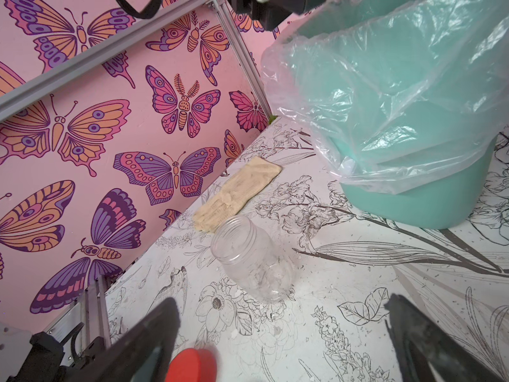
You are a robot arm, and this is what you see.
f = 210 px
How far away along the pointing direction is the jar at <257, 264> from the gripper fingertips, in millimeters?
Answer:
141 mm more.
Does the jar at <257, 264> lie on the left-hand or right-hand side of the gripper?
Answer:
From what I can see, left.
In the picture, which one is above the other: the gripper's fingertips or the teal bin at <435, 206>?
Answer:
The teal bin at <435, 206> appears above the gripper's fingertips in the picture.
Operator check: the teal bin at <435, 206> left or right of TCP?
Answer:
Right for the teal bin at <435, 206>.
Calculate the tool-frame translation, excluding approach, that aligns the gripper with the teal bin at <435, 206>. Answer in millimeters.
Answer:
It's 181 mm right and 46 mm down.
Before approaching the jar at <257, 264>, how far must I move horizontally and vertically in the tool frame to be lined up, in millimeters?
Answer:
Move the gripper 34 mm left and 116 mm down.
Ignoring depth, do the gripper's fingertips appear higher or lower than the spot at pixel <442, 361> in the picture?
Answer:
The gripper's fingertips are higher in the picture.
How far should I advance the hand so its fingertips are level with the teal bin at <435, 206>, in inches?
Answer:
Still 6.3 in.
